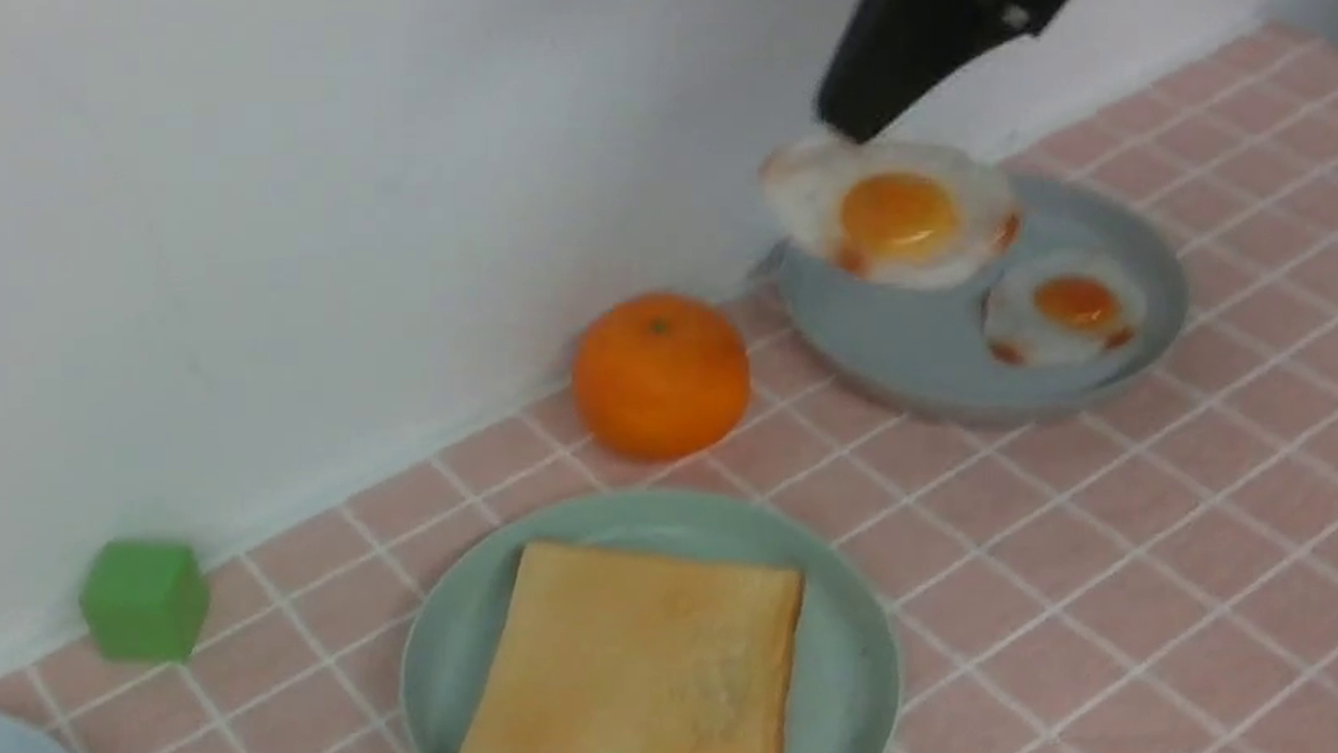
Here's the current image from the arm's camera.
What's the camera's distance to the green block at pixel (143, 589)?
about 0.586 metres

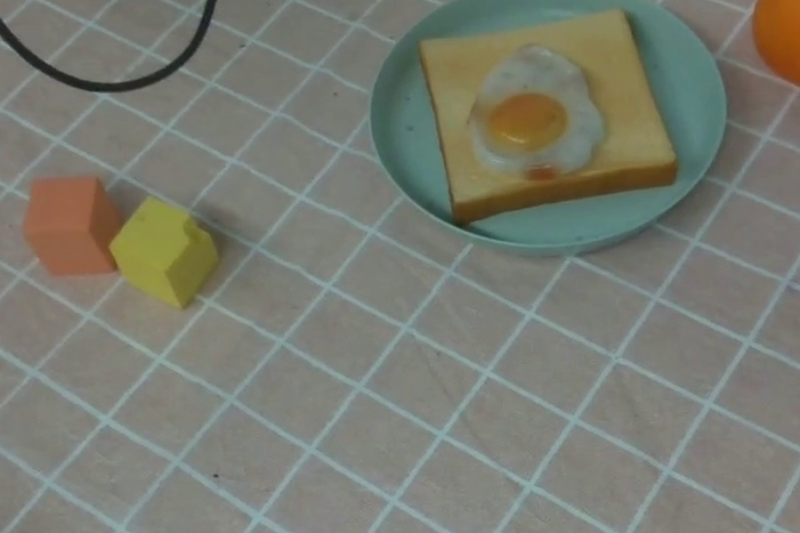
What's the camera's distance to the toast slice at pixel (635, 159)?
about 0.524 metres

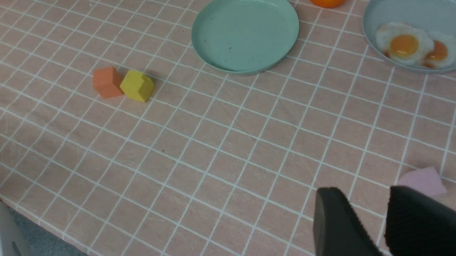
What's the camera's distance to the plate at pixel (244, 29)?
about 0.583 metres

